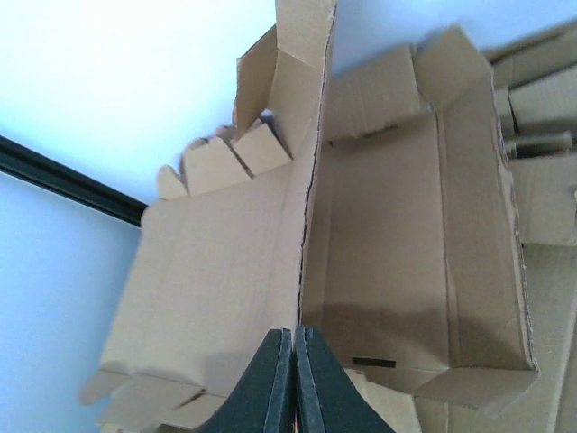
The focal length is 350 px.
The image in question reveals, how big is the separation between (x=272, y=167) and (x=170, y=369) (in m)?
0.19

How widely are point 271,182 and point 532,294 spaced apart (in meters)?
0.21

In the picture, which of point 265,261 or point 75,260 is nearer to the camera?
point 265,261

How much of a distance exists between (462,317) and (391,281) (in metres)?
0.05

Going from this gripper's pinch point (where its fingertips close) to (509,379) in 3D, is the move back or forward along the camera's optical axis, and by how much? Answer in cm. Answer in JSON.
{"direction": "forward", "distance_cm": 5.9}

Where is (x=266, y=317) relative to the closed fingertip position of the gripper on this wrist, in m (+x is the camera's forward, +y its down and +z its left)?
(0.147, 0.033, 0.018)

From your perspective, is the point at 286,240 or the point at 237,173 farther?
the point at 237,173

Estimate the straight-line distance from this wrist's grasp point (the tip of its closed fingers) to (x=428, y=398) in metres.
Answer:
0.10

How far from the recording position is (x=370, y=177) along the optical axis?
259 mm

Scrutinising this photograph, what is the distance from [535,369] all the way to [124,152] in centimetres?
42.8

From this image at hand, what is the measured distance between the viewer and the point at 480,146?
21.1 centimetres

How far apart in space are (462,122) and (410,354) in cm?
14.8

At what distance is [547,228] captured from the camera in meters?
0.19

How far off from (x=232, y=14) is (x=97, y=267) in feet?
1.29

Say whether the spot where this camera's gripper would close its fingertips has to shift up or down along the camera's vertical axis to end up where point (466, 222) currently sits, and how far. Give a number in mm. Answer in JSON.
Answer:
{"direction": "up", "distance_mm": 33}

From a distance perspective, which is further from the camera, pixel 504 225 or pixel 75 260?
pixel 75 260

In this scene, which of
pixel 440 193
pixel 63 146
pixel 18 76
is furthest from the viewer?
pixel 63 146

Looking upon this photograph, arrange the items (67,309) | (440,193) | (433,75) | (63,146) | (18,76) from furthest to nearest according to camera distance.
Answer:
(67,309)
(63,146)
(18,76)
(433,75)
(440,193)

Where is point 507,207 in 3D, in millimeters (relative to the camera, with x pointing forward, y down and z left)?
(187, -6, -115)

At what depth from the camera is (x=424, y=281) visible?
0.21 metres

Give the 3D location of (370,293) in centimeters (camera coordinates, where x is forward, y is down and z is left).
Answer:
(22.9, 4.8, -5.1)

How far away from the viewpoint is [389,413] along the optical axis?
0.17m

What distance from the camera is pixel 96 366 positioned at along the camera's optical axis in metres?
0.46

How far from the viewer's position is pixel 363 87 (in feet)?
0.88

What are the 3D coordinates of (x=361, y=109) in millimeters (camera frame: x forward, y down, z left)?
(268, -83, -53)

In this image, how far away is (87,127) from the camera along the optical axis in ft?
1.22

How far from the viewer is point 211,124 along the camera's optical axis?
362mm
